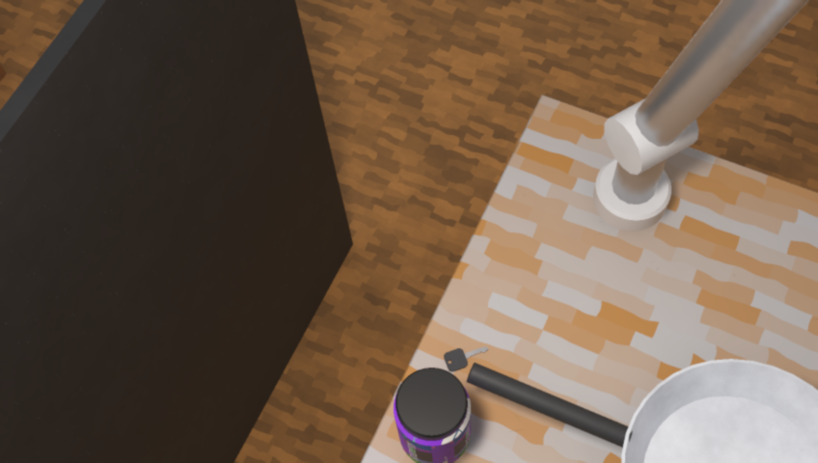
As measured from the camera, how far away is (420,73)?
2164mm

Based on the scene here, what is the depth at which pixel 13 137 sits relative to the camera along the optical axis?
88.5 cm

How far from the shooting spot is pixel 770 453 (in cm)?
101.7

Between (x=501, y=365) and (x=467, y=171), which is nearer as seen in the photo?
(x=501, y=365)

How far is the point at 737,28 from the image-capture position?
757 mm

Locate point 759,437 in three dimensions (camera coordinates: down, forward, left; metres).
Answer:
(0.212, 1.024, -0.362)

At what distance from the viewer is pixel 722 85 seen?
84.9cm

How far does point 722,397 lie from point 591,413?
0.505ft

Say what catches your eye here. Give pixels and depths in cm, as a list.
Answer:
- jar (432, 416): 93.9 cm

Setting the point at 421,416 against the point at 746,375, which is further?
the point at 746,375

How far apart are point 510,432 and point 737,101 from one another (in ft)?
4.24

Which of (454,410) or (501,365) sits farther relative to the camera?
(501,365)

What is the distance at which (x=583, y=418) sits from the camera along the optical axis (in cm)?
99.3

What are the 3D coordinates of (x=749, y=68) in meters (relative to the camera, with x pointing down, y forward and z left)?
(-0.350, 2.126, -0.728)

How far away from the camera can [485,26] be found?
7.255 feet

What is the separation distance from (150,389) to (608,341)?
25.11 inches

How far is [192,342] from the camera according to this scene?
1.43 m

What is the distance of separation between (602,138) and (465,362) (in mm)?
329
